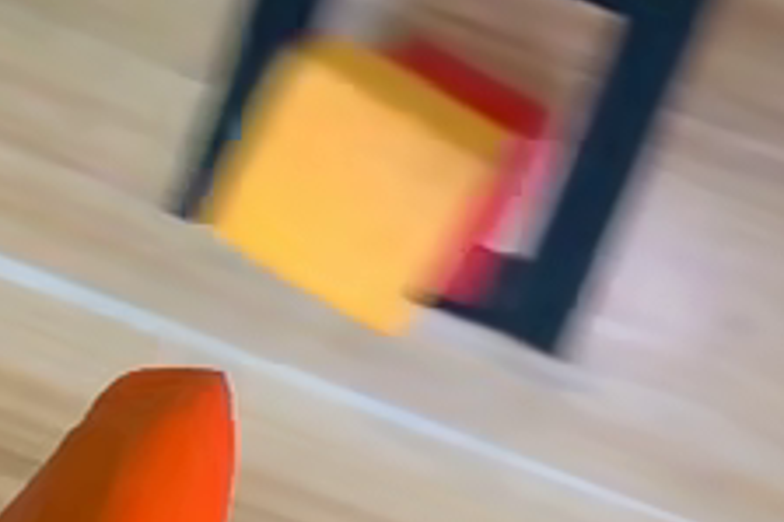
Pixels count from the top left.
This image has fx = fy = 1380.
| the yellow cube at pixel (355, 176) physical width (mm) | 44 |
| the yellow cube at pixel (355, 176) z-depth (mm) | 245 |
